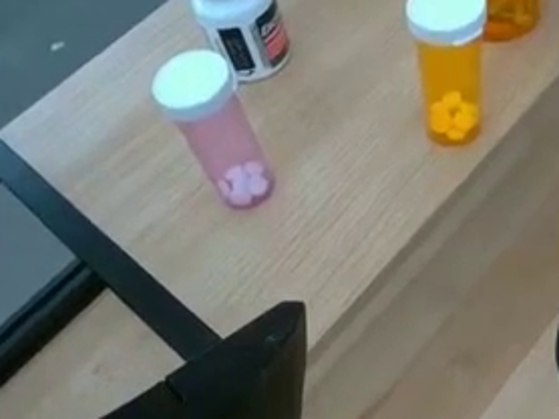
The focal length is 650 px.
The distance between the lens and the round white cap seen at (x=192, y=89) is 21.9 cm.
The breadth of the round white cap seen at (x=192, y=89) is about 2.7 cm.
